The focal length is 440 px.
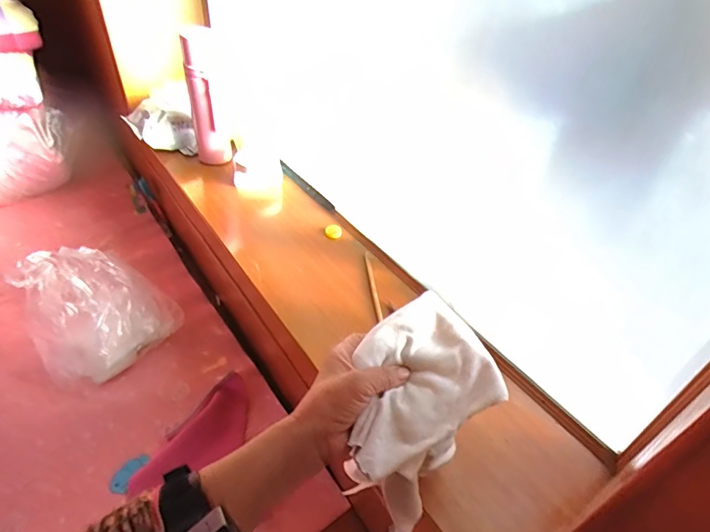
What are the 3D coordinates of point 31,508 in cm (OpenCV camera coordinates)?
(-50.3, 37.8, 68.1)

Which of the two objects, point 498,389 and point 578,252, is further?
point 578,252

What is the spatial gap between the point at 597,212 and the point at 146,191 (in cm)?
125.4

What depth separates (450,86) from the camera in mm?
1421

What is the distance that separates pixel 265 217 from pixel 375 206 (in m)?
0.342

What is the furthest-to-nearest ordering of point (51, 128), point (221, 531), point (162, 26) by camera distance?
point (51, 128)
point (162, 26)
point (221, 531)

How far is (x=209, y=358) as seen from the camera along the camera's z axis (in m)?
0.885

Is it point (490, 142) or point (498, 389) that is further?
point (490, 142)

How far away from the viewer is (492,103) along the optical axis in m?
1.463

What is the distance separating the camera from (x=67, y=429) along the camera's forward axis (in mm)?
738

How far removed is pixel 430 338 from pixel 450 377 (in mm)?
42

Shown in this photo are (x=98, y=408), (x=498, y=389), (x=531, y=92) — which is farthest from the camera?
(x=531, y=92)

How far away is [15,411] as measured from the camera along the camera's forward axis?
78.3 centimetres

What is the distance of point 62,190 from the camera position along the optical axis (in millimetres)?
1251

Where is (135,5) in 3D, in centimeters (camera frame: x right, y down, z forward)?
(-43.3, -51.4, 86.4)

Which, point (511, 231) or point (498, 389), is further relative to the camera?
point (511, 231)

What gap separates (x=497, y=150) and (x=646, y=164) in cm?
44.0

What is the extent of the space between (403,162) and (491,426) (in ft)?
2.591

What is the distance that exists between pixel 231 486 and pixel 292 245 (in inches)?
19.06

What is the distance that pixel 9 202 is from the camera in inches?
47.33

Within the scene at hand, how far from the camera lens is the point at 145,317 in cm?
82.0

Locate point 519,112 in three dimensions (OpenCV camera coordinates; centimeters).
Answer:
(55.2, -51.8, 147.3)

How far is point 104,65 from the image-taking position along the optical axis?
3.557 feet
